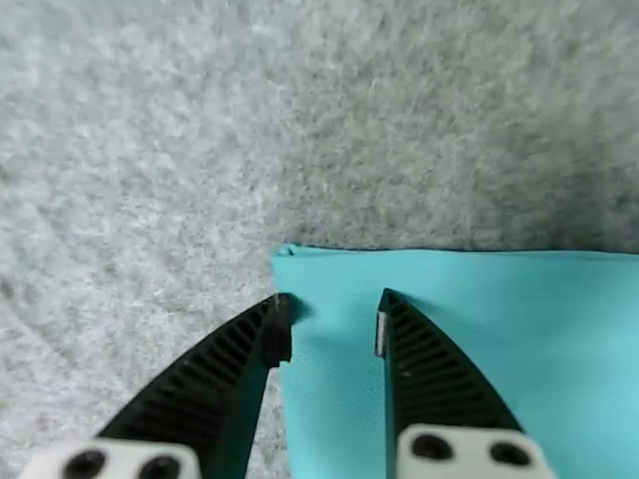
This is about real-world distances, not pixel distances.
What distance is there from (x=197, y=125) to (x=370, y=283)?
62 millimetres

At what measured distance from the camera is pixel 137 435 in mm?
79

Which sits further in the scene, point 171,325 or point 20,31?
point 171,325

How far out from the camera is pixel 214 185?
4.81 inches

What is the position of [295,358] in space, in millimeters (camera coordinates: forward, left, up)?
(135, 4, -37)

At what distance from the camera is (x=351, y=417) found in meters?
0.142

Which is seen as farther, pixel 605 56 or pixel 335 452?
pixel 335 452

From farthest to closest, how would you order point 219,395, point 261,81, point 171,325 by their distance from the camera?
1. point 171,325
2. point 261,81
3. point 219,395

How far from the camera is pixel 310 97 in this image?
0.113 meters

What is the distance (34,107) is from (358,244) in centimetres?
9.1

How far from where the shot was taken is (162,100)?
114 millimetres

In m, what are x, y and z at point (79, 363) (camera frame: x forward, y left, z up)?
(0.145, 0.073, -0.041)

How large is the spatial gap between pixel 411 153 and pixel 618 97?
0.052 m

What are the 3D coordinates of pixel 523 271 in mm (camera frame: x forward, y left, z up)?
(122, -58, -10)

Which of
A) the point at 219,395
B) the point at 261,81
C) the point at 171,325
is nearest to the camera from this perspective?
the point at 219,395

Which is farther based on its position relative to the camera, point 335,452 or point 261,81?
point 335,452

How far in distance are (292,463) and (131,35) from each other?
0.134m

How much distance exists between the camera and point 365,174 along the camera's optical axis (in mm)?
120

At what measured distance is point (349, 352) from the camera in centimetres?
13.3

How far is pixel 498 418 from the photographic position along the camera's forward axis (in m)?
0.082

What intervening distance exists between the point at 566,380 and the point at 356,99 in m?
0.103

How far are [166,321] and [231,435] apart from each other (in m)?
0.063

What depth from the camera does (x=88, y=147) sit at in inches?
4.67
